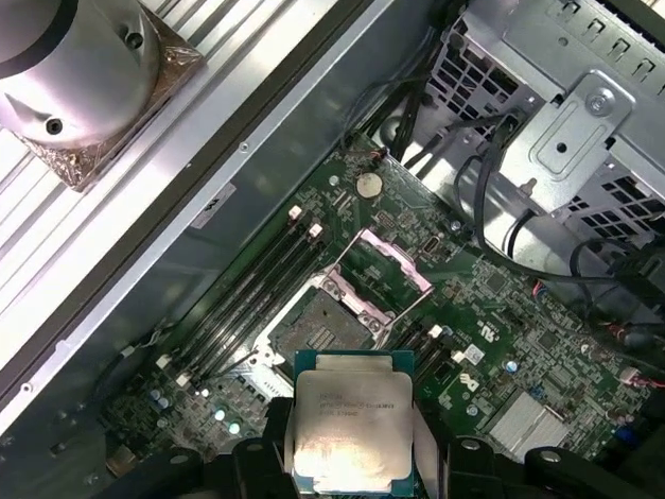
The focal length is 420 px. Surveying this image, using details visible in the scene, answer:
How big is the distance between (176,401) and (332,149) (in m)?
0.229

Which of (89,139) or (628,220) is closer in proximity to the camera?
(628,220)

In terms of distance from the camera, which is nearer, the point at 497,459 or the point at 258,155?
the point at 497,459

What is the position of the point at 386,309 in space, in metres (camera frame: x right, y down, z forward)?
(0.041, 0.046, 0.323)

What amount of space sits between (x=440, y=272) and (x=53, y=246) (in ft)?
1.064

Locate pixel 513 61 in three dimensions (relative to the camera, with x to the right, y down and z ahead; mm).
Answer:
(110, -115, 255)

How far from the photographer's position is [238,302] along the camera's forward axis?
1.055 ft

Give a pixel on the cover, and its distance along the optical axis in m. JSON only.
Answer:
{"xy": [407, 267], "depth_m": 0.324}

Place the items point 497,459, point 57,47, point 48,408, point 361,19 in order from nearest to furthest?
point 497,459 < point 361,19 < point 48,408 < point 57,47

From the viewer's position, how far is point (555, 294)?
33.3 centimetres

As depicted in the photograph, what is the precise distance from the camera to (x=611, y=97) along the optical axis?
25.0cm

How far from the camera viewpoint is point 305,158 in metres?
0.294

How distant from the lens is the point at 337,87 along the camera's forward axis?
9.42 inches

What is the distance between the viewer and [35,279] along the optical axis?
0.353 metres

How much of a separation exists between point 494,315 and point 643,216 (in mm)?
118

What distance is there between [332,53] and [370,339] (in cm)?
20.6

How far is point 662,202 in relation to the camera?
0.251 m

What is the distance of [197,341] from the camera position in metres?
0.318
